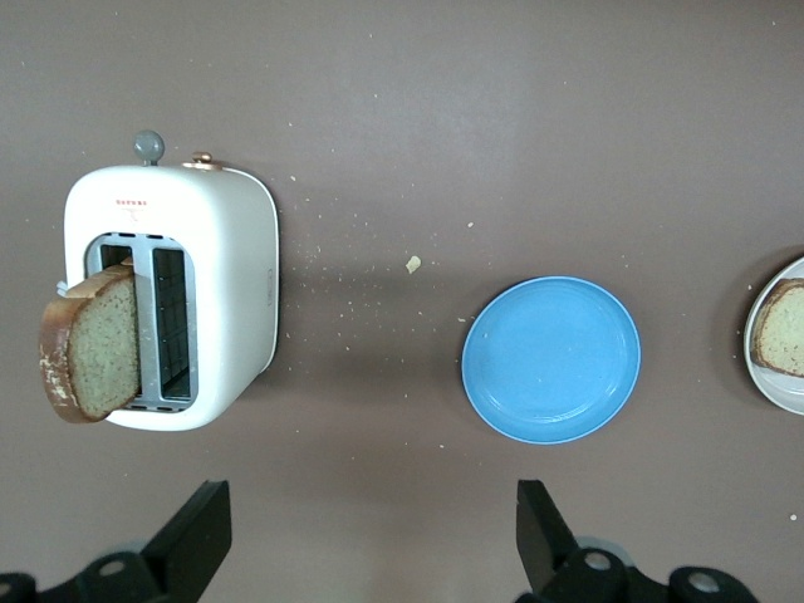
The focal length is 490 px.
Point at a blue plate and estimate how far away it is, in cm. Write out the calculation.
Location: (550, 351)
Opposite edges: (488, 423), (613, 297)
Size in the image = √((613 - 488)² + (423 - 297)²) = 177 px
Real size ≈ 19.7 cm
Depth = focal length · real size / size in the image = 490 · 19.7 / 177 = 54.5 cm
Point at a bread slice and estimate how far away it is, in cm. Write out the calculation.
Location: (88, 336)
Opposite edges: (84, 281), (94, 421)
Size in the image = √((94 - 84)² + (421 - 281)²) = 140 px
Real size ≈ 10.3 cm
Depth = focal length · real size / size in the image = 490 · 10.3 / 140 = 36.0 cm
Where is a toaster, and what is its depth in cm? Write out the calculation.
Location: (196, 226)
Opposite edges: (171, 166), (171, 430)
Size in the image = 430 - 166 = 264 px
Real size ≈ 21.7 cm
Depth = focal length · real size / size in the image = 490 · 21.7 / 264 = 40.3 cm
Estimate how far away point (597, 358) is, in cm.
55.4
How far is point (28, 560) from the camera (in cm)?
63.8
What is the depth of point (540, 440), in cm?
56.6
